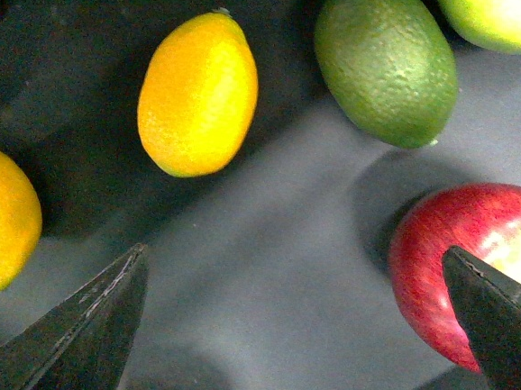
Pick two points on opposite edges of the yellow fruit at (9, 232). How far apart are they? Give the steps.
Real size ≈ 7.6 cm
Opposite edges: (9, 158), (9, 285)
Apparent size = 285 - 158 = 127 px
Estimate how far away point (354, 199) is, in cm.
20.8
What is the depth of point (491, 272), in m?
0.085
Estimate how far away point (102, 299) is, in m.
0.075
